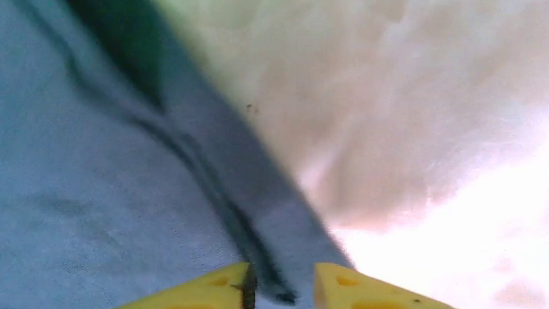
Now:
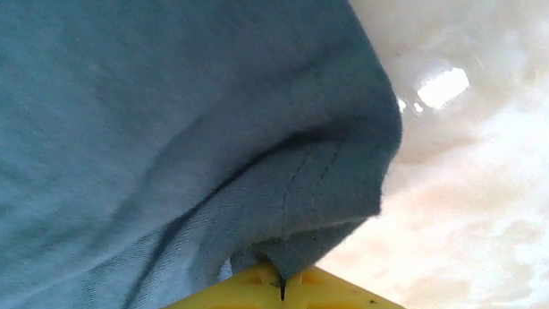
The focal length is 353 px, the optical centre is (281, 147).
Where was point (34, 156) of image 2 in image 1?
out of view
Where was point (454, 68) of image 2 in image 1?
out of view
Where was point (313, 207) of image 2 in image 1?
moved
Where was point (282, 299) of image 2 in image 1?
on the gripper
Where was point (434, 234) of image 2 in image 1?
out of view
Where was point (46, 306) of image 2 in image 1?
out of view
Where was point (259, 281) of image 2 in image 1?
on the gripper
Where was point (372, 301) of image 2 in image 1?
on the gripper
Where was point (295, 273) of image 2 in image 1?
on the gripper
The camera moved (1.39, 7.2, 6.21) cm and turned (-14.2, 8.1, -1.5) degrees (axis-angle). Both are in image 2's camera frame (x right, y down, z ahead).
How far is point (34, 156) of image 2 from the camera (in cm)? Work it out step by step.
In image 1: out of view, so can't triangulate
Depth ≈ 9.9 cm
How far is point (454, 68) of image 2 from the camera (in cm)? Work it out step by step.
In image 1: out of view, so can't triangulate
Depth ≈ 8.0 cm
